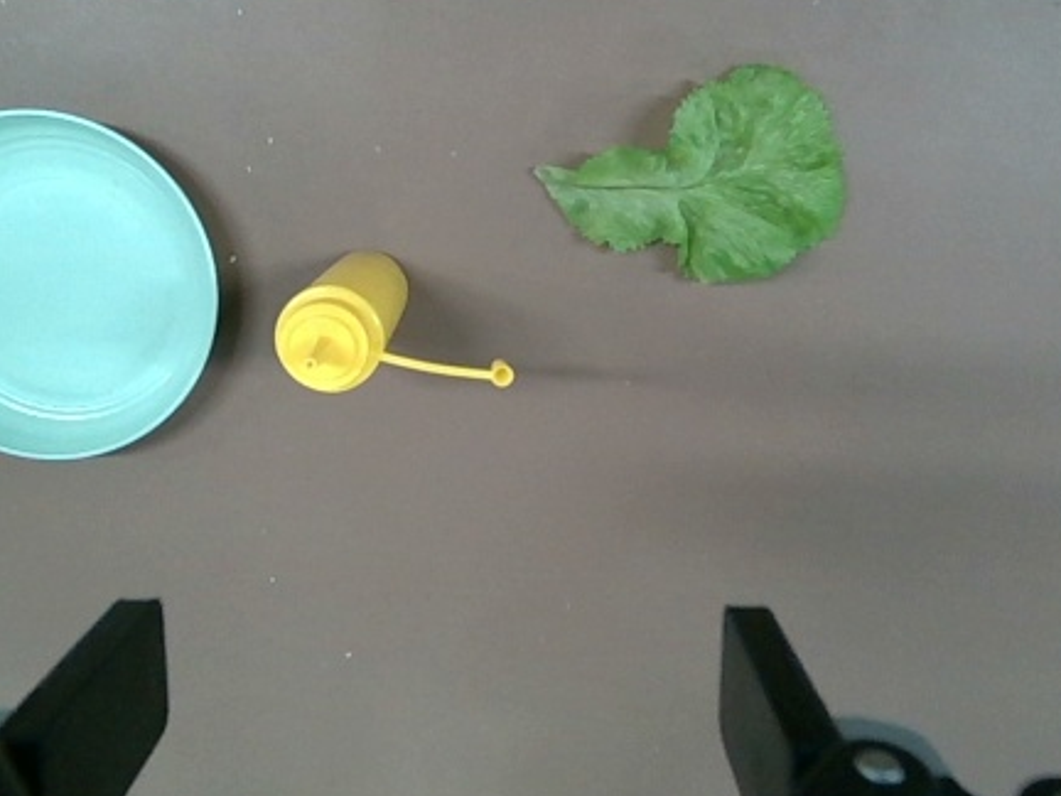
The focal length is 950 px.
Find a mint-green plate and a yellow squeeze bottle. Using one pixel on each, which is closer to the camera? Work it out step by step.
Mint-green plate: at (42, 291), depth ≈ 54.5 cm
Yellow squeeze bottle: at (337, 325), depth ≈ 40.1 cm
Compare the depths: 40.1 < 54.5
Closer to the camera: yellow squeeze bottle
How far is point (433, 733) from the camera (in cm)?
59.8
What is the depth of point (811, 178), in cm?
52.6
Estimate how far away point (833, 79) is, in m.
0.529
